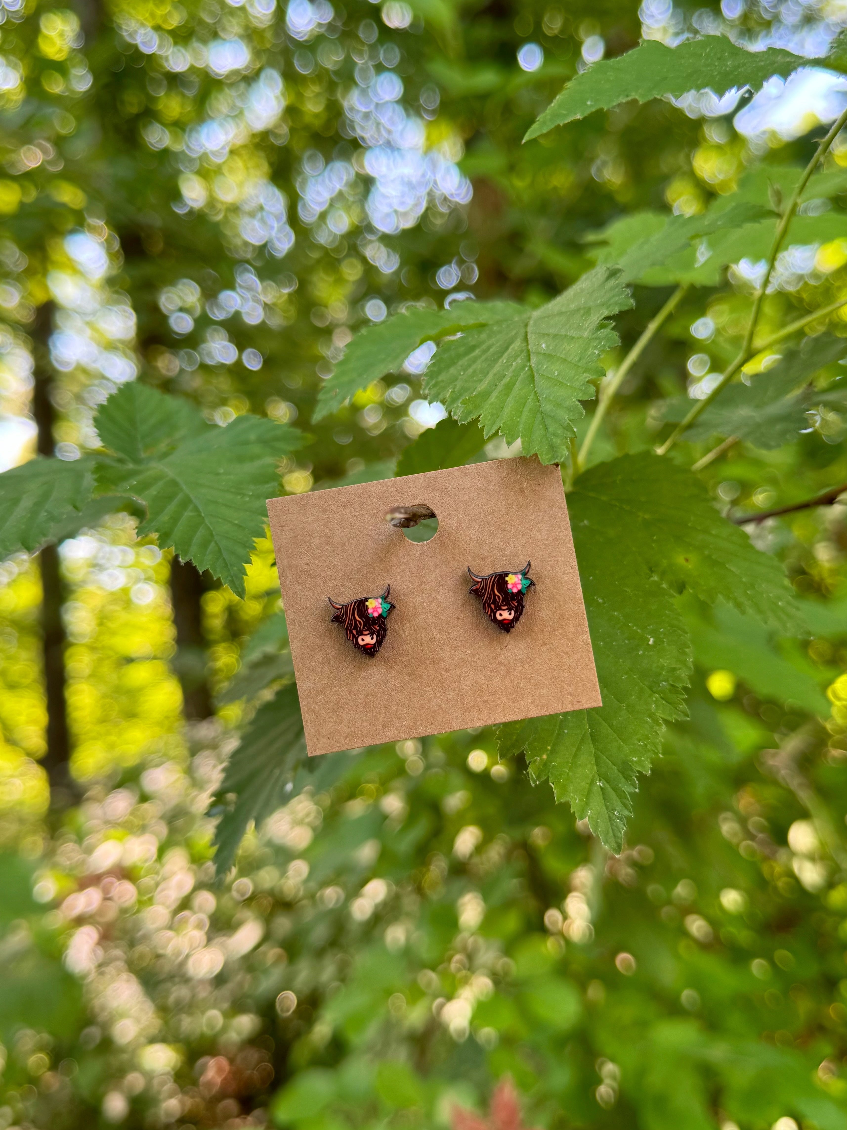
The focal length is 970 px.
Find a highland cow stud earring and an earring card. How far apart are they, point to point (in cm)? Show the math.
Highland cow stud earring: pixel (501, 596), depth ~ 16.5 cm
Earring card: pixel (433, 605), depth ~ 16.8 cm
Offset in the image plane ~ 1.2 cm
Depth offset = 16.8 - 16.5 = 0.3 cm
Straight-line distance = sqrt(offset in the image plane**2 + depth offset**2) = sqrt(1.2**2 + 0.3**2) = 1.2 cm
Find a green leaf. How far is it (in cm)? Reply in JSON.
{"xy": [622, 675], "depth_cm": 17.6}
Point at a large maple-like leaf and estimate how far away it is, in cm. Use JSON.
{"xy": [664, 76], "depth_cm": 17.3}
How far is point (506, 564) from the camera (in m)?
0.17
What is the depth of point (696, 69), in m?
0.17
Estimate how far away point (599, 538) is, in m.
0.19
